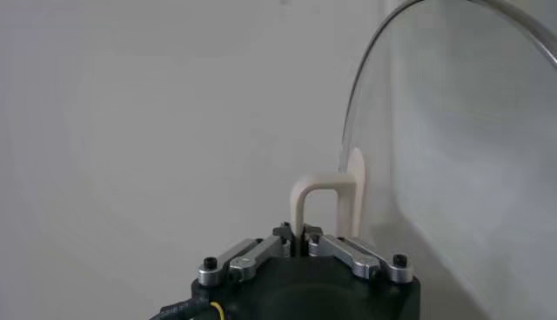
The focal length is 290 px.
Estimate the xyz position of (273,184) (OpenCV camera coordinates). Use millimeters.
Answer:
(-16, 46, 594)

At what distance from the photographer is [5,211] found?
1.922 ft

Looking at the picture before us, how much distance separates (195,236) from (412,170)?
46.7 cm

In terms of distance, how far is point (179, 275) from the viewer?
2.212 ft

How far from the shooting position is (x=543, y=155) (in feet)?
0.758

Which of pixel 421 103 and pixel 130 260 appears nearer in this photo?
pixel 421 103

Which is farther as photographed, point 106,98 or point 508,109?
point 106,98

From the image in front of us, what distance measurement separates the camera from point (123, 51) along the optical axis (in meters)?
0.488

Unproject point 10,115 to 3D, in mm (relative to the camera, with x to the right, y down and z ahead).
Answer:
(-494, -86, 516)

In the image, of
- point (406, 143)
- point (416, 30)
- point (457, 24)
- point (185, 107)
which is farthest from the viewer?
point (185, 107)

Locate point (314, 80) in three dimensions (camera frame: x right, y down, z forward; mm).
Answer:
(61, -150, 521)

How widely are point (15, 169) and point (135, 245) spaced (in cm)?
27.3

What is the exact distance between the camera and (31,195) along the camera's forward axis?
0.575 m

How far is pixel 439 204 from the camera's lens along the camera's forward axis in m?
0.417

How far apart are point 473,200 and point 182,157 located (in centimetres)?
48.6

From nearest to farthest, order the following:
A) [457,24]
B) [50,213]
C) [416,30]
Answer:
[457,24] < [416,30] < [50,213]

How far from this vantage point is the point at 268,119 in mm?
544

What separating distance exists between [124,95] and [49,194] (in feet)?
0.899

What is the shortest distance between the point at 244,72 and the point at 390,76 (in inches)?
10.25

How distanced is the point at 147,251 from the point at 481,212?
25.19 inches

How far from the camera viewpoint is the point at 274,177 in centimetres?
58.8

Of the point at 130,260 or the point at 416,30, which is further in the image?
the point at 130,260

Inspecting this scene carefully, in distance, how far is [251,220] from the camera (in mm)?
624
